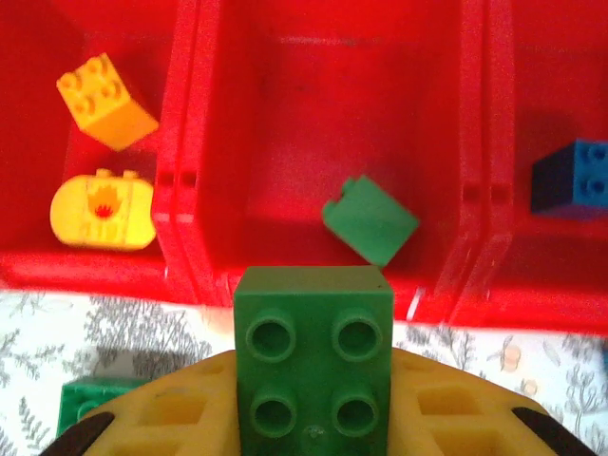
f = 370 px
After a vertical flip of this frame, where would the orange lego at (x=104, y=109) appear: right or left? Format: JSON
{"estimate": "left"}
Reading the image from left to right, which do you come to first, the orange lego at (x=104, y=109) or the blue brick at (x=568, y=178)? Format: JSON
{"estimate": "the orange lego"}
If you edit the photo so the green brick at (x=313, y=327) and the blue brick at (x=568, y=178) trade places, would the blue brick at (x=568, y=178) then be on the right or left of the green brick at (x=313, y=327)? Format: JSON
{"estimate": "left"}
When a scanner sweeps this picture from top to bottom, does it reach the blue brick at (x=568, y=178) later than the green brick at (x=313, y=327)? Format: JSON
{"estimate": "no"}
